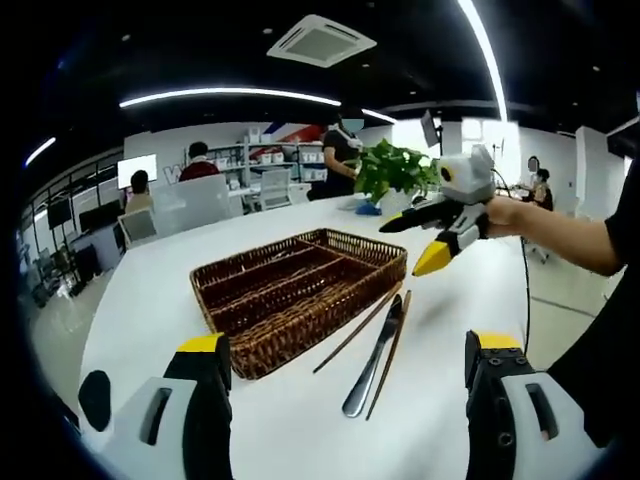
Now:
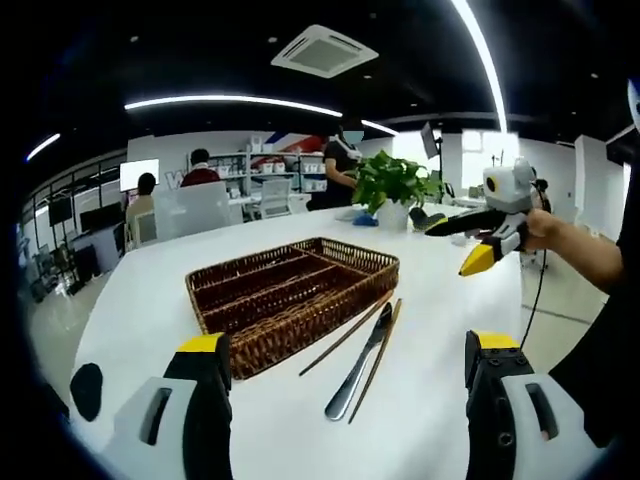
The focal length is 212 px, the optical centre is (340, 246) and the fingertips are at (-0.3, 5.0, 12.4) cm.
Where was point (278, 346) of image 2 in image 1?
[291, 343]
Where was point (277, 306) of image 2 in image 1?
[286, 301]
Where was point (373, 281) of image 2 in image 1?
[382, 273]
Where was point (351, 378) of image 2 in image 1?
[366, 373]
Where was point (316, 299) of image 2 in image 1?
[325, 292]
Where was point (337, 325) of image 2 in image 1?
[348, 319]
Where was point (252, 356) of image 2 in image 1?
[265, 355]
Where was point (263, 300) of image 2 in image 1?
[272, 295]
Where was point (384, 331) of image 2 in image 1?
[396, 324]
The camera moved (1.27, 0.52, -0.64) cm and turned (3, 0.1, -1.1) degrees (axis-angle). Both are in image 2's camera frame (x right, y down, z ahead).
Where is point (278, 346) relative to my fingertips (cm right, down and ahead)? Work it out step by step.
Same point in image 1: (291, 343)
Lens distortion: too large to triangulate
Depth ≈ 21.3 cm
Right of the camera ≈ -7.0 cm
Down from the camera ≈ 11.3 cm
Offset = (right, down, depth) - fingertips = (-7.0, 11.3, 21.3) - (-0.3, 5.0, 12.4) = (-6.7, 6.3, 8.9) cm
Is that point where the fingertips would close? no
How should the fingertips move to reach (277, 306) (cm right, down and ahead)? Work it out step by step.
Same point in image 1: (286, 301)
Lens distortion: small
Corrected for the turn = (286, 301) rotated by (-3, -0.1, 1.1) degrees = (284, 312)
Parallax in x = 284 - 277 = 7 px, too small to triangulate
Depth ≈ 30.1 cm
Right of the camera ≈ -9.5 cm
Down from the camera ≈ 9.1 cm
Offset = (right, down, depth) - fingertips = (-9.5, 9.1, 30.1) - (-0.3, 5.0, 12.4) = (-9.2, 4.1, 17.7) cm
Is that point where the fingertips would close? no
